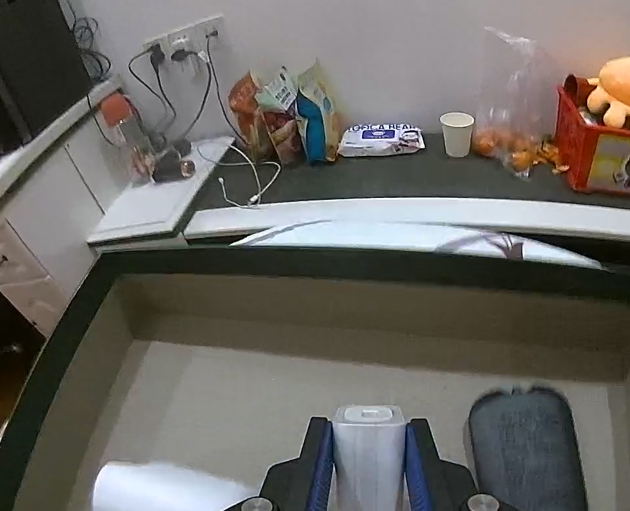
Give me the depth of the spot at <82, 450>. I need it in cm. 18.1
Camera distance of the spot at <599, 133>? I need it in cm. 62.0
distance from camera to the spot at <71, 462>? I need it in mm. 171
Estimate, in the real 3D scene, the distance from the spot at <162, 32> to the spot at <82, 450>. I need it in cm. 106.5
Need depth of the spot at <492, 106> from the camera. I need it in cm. 80.7
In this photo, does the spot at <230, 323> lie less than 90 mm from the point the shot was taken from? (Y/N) N
